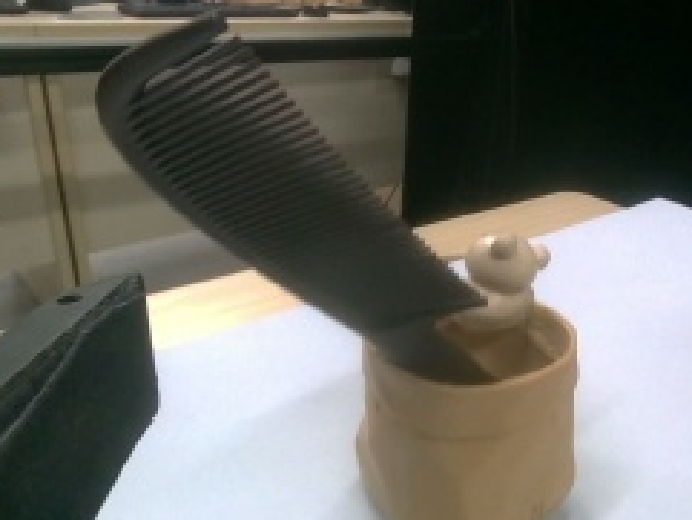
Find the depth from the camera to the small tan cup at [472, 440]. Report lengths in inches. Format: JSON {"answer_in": 7.7}
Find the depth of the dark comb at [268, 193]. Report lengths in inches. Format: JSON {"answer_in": 5.4}
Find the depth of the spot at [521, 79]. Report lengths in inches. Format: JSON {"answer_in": 56.7}
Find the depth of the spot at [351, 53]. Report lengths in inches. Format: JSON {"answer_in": 47.1}
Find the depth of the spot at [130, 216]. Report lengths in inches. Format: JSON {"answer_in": 57.1}
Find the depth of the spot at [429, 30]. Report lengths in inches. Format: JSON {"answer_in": 50.6}
